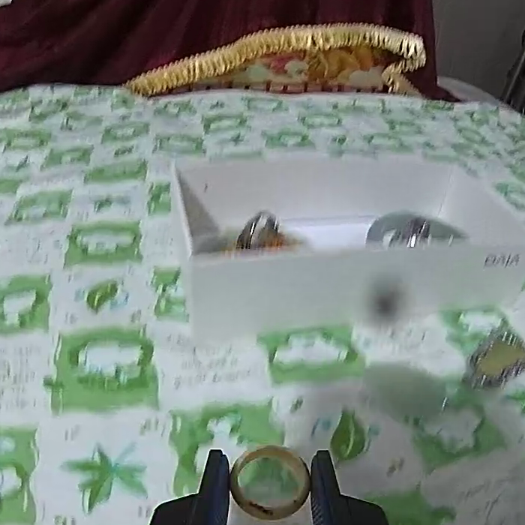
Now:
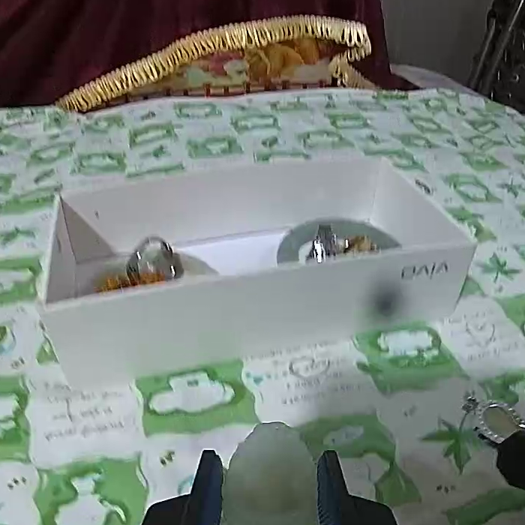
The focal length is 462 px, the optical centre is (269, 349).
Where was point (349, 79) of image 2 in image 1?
[399, 87]
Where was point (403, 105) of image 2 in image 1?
[450, 116]
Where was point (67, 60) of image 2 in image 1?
[138, 44]
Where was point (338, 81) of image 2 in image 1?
[389, 88]
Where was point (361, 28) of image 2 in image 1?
[418, 41]
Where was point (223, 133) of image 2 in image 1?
[294, 127]
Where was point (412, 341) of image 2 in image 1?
[486, 320]
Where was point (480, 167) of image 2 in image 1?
[524, 179]
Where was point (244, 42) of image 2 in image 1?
[309, 44]
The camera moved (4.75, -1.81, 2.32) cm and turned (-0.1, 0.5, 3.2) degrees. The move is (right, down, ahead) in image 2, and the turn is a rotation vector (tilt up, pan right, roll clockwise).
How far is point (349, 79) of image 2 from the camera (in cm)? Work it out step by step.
Same point in image 1: (399, 87)
Lens distortion: too large to triangulate
Depth by eye ≈ 49.2 cm
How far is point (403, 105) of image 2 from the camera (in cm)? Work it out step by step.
Same point in image 1: (450, 116)
Lens distortion: too large to triangulate
Depth by eye ≈ 46.2 cm
